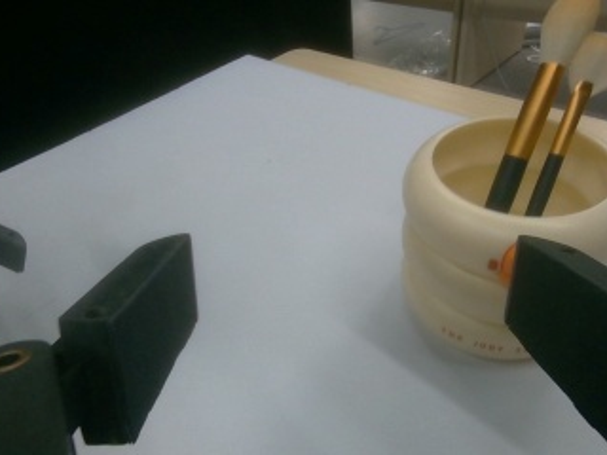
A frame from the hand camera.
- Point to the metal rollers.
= no metal rollers in view
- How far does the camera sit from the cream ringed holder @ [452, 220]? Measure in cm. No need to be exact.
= 17
